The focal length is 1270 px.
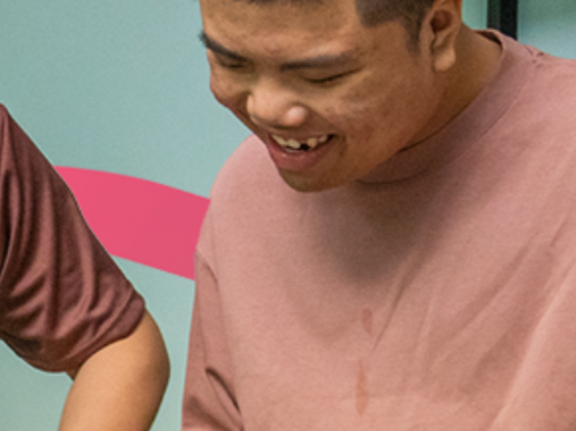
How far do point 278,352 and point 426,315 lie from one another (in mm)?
134

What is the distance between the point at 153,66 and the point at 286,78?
1.38 m

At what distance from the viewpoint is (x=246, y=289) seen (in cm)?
109

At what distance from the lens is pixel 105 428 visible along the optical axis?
1216 millimetres

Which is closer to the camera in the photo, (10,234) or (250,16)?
(250,16)

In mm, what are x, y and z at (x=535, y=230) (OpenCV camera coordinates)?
(177, 11, 955)

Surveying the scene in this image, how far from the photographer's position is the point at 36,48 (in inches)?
96.9

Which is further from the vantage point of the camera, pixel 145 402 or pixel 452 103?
pixel 145 402

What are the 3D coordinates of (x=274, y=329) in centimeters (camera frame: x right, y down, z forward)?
(-1, 9, 107)

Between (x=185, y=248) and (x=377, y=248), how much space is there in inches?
48.2

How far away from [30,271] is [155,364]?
6.2 inches

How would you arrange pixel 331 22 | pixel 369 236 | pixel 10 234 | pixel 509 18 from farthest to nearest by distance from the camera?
pixel 509 18 > pixel 10 234 > pixel 369 236 > pixel 331 22

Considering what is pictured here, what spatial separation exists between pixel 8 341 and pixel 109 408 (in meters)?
0.18

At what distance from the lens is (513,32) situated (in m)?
1.97

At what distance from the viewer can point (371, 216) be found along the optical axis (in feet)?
3.42

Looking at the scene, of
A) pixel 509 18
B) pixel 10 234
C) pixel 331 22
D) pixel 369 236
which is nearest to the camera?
pixel 331 22

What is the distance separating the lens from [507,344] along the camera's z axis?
3.16 feet

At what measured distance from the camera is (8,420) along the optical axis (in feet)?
8.36

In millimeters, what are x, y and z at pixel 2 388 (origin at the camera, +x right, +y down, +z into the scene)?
(-581, 355, 2556)

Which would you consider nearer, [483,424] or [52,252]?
[483,424]

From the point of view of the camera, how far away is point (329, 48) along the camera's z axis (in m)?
0.88

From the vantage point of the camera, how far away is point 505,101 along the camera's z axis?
1.00 metres

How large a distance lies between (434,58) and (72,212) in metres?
0.49
